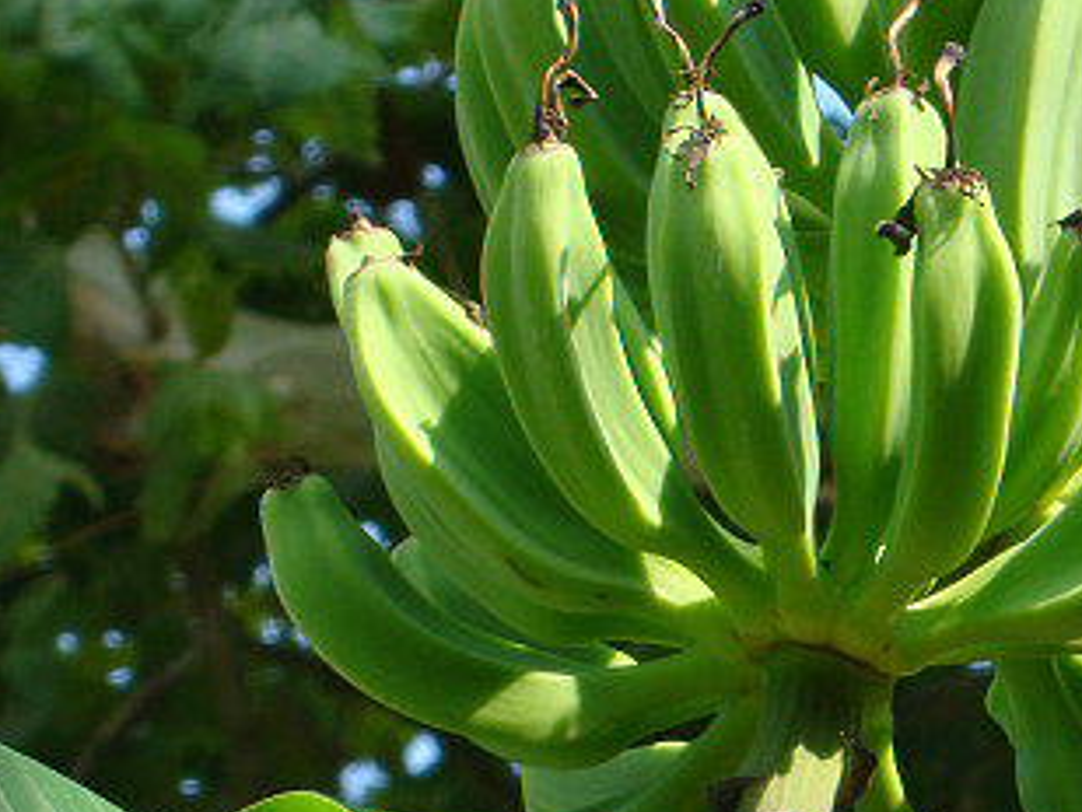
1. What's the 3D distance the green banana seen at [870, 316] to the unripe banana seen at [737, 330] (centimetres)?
3.8
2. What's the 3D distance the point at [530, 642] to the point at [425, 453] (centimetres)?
7.6
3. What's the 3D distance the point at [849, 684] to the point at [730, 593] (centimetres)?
4.1
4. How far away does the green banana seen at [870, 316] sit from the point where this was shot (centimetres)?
115.4
